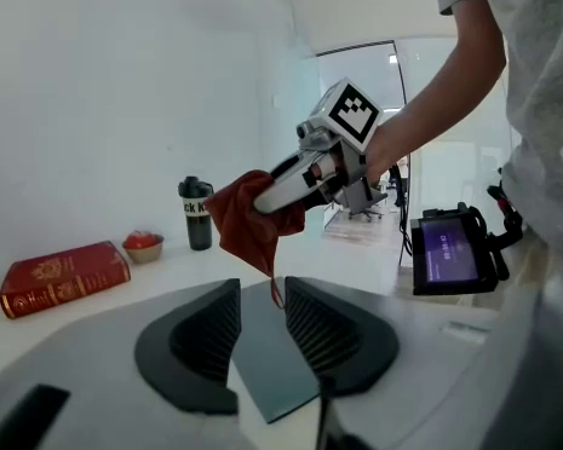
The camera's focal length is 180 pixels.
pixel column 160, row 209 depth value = 52.8 cm
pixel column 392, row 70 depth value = 172.8 cm
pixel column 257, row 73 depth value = 86.7 cm
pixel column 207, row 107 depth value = 61.9 cm
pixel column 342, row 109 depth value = 17.2 cm
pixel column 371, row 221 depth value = 388.2 cm
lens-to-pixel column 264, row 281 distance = 37.3 cm
